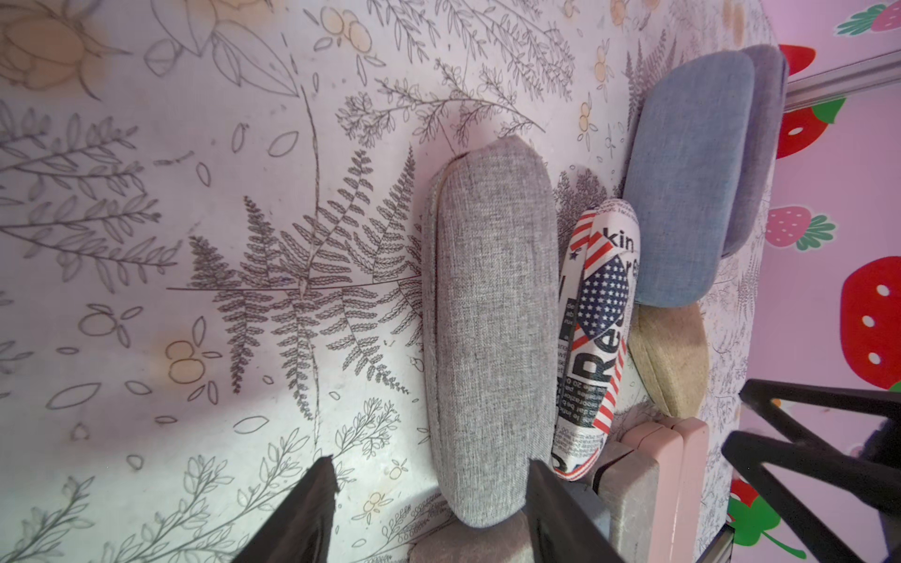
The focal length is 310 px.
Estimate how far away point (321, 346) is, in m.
0.123
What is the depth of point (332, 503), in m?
0.079
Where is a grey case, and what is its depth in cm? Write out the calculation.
Pixel: (487, 331)
Endpoints: (490, 144), (490, 526)
Apparent span = 526 - 144 = 382 px
Physical span: about 15.8 cm
Depth = focal length * physical span / apparent span = 310 * 15.8 / 382 = 12.8 cm
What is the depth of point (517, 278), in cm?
12.9
